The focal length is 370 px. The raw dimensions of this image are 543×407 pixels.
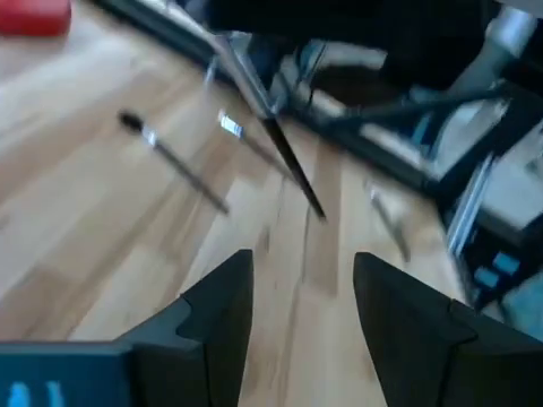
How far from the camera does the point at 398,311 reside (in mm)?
77

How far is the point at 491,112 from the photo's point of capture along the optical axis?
51.8 cm

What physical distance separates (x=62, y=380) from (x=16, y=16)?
46.6 cm

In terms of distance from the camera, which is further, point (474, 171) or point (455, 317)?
point (474, 171)

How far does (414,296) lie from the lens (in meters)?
0.076

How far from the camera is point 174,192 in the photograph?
33.5cm

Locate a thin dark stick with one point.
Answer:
(296, 172)

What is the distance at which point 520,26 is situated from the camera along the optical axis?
0.403 feet

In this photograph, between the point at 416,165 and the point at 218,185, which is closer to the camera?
the point at 218,185

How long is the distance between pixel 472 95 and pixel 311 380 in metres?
0.444

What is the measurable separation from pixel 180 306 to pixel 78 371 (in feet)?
0.113

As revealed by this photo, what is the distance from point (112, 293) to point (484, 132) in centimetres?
53.3

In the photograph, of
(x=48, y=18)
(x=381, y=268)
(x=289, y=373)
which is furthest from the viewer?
(x=48, y=18)

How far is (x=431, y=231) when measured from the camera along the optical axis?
535 mm

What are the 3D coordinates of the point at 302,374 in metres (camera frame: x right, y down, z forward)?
(0.023, 0.126, 0.266)

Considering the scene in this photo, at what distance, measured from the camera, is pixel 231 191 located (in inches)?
14.79

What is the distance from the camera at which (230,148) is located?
43.1 cm

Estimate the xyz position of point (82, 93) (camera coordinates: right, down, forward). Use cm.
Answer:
(-19.1, -11.1, 37.2)
